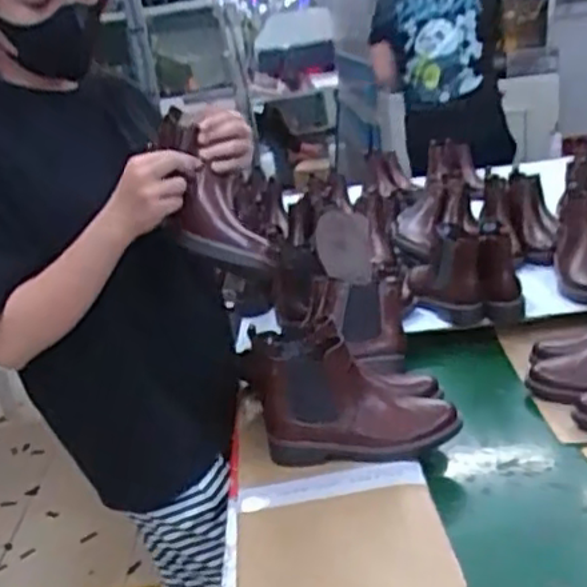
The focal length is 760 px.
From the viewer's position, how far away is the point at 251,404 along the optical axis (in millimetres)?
1266

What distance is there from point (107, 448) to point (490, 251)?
76.7 cm

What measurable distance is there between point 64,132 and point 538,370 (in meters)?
0.81

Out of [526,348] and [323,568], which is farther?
[526,348]

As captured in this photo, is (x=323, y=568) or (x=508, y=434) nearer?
(x=323, y=568)

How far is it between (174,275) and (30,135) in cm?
25.3

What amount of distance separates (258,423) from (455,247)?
0.52 m

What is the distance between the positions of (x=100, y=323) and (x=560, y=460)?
681mm

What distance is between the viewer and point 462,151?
2794mm

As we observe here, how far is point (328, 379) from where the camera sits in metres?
1.03

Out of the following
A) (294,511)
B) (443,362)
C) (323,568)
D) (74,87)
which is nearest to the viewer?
(323,568)

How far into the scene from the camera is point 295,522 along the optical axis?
927 mm

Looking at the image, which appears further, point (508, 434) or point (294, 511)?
point (508, 434)

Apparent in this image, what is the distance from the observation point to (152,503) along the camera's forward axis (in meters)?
1.15

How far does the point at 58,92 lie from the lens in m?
1.09

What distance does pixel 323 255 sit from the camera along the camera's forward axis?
1.34 m

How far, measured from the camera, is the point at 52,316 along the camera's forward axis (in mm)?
1019

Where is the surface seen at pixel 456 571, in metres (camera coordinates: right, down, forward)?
(0.174, 0.296, 0.769)

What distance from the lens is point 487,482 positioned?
100.9cm

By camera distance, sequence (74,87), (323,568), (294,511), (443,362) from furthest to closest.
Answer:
(443,362) → (74,87) → (294,511) → (323,568)

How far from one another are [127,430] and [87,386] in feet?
0.28

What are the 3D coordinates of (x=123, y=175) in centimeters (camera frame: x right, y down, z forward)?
(-20.9, -14.1, 98.6)

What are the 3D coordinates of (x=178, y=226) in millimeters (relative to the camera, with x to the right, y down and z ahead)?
(-143, -80, 985)
